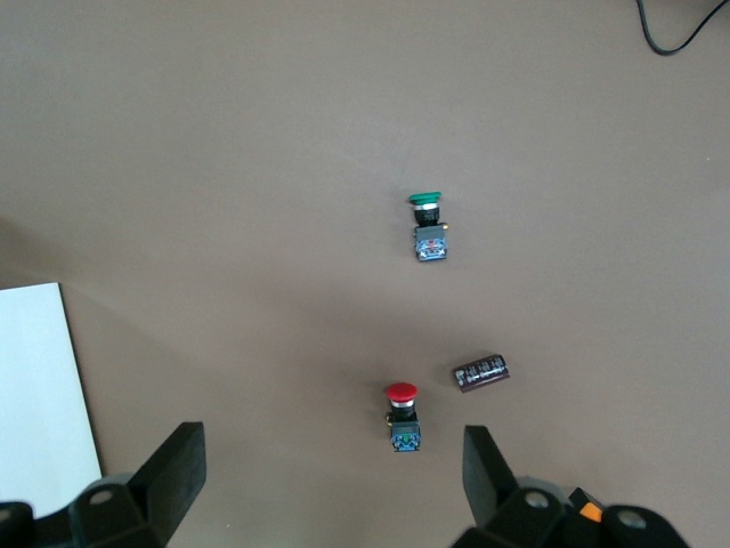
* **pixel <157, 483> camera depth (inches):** 4.6
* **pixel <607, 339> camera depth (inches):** 21.3
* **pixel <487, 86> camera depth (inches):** 20.3
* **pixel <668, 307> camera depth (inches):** 21.0
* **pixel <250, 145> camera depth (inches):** 21.2
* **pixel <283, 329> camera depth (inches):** 22.2
